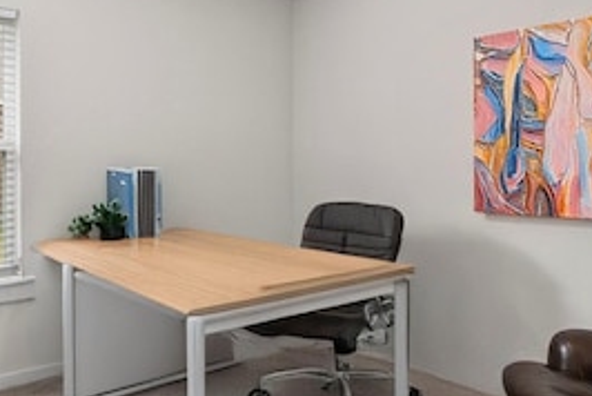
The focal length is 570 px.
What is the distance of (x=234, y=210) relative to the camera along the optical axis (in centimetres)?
401

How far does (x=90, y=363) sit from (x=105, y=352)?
4.0 inches

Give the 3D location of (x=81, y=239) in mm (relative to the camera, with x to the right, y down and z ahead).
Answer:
(-1202, 232, 3053)

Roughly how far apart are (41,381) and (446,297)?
7.60 feet

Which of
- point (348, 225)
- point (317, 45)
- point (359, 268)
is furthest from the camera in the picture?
point (317, 45)

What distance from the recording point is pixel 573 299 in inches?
125

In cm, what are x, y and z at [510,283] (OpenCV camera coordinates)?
(104, 41, 338)

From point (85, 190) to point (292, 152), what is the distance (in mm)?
1687

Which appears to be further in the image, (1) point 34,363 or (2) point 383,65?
(2) point 383,65

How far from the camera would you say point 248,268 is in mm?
2418

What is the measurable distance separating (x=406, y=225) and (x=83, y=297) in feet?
6.44

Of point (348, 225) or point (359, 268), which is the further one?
point (348, 225)

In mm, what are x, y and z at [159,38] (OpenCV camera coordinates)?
(-879, -1021, 3480)

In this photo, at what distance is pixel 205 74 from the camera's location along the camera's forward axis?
3.76 m

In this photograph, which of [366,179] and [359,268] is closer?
[359,268]

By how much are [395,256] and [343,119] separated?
1.17m

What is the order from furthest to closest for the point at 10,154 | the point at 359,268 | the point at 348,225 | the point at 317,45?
the point at 317,45 → the point at 348,225 → the point at 10,154 → the point at 359,268

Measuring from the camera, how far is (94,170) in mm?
3211

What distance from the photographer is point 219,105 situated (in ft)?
12.6

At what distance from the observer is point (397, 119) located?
3.73m

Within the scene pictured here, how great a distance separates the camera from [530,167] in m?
3.18

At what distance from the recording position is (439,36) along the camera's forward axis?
3487mm

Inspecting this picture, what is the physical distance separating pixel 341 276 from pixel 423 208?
1.52 meters
